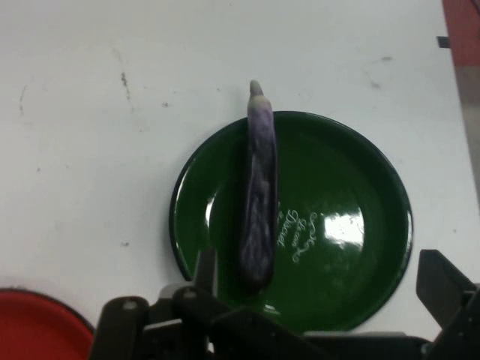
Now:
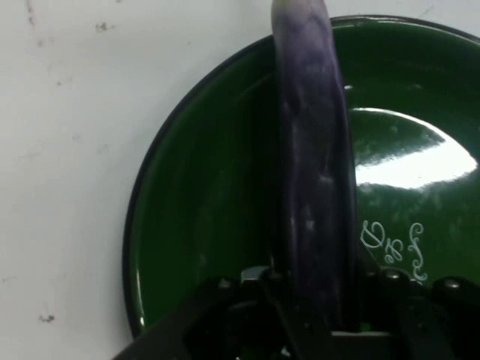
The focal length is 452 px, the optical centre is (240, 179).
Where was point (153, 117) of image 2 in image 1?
[187, 151]
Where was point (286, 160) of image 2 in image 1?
[248, 171]
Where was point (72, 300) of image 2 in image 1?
[138, 235]
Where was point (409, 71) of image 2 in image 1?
[316, 139]
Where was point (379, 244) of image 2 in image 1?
[295, 221]
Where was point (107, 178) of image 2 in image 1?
[161, 179]
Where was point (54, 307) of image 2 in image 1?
[129, 238]
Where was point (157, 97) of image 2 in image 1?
[190, 141]
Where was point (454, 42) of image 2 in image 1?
[337, 126]
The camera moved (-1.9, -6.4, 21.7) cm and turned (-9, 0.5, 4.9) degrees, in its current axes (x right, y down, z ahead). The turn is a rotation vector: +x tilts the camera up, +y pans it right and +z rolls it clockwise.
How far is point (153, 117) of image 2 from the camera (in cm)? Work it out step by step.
In image 1: (187, 151)
Lens distortion: small
Corrected for the turn = (187, 151) rotated by (9, -0.5, -4.9) degrees = (176, 83)
Disparity in y = 83 - 117 = -34 px
Pixels from centre = 83 - 179 = -96 px
Depth = (focal length * move down - pixels from centre * move ahead) / disparity = (452 * (-6.4) - (-96) * 21.7) / (-34) = (-2892.8 - (-2083.2)) / (-34) = -809.6 / (-34) = 23.8 cm
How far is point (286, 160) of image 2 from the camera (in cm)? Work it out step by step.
In image 1: (248, 171)
Lens distortion: small
Corrected for the turn = (248, 171) rotated by (9, -0.5, -4.9) degrees = (240, 99)
Disparity in y = 99 - 160 = -61 px
Pixels from centre = 99 - 179 = -80 px
Depth = (focal length * move down - pixels from centre * move ahead) / disparity = (452 * (-6.4) - (-80) * 21.7) / (-61) = (-2892.8 - (-1736)) / (-61) = -1156.8 / (-61) = 19.0 cm
